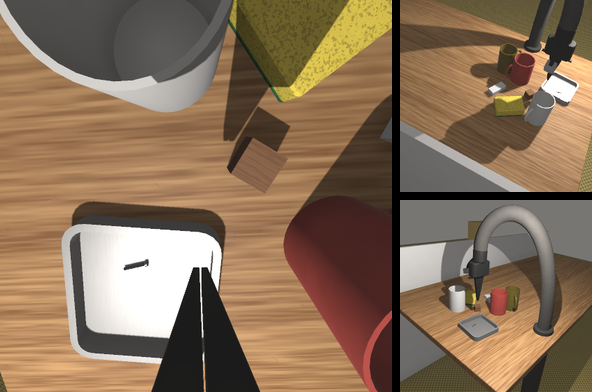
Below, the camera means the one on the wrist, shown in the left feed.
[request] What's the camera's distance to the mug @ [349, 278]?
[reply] 12.9 centimetres
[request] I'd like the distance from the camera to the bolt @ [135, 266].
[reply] 22.1 centimetres
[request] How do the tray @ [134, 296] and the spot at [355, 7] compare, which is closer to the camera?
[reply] the spot at [355, 7]
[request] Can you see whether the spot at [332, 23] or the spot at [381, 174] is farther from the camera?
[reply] the spot at [381, 174]
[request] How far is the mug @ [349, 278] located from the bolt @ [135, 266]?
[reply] 16.6 centimetres
